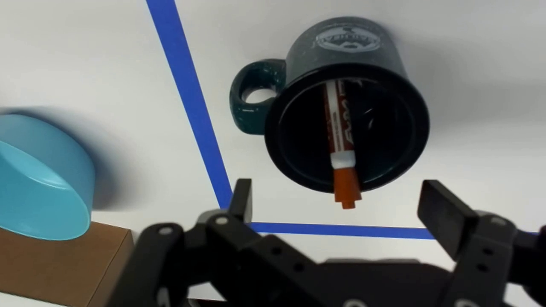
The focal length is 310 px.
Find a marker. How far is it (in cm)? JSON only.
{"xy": [347, 195], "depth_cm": 21.2}
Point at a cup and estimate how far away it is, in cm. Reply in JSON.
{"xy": [46, 164], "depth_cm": 29.8}
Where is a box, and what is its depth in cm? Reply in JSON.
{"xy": [59, 272], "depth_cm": 41.9}
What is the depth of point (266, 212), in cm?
41.4
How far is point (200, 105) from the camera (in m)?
0.308
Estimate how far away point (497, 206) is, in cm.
35.1
